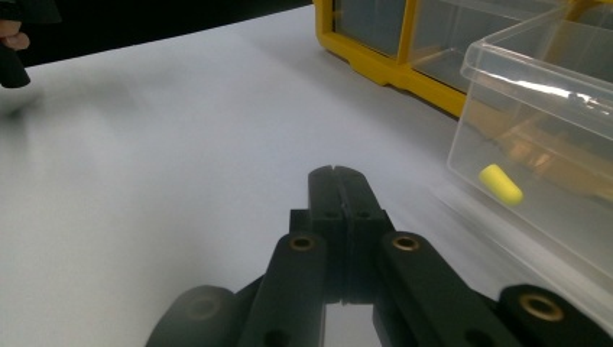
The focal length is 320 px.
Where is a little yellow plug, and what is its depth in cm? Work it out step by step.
Location: (495, 178)
Edge pixels: (485, 168), (517, 203)
Span in the image = √((517 − 485)² + (203 − 168)²) = 47 px
Real span ≈ 2.4 cm
Distance from the camera = focal length × real span / span in the image = 320 × 2.4 / 47 = 16.3 cm
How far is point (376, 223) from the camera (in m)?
0.078
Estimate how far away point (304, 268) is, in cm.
6.3
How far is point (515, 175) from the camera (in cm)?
17.0
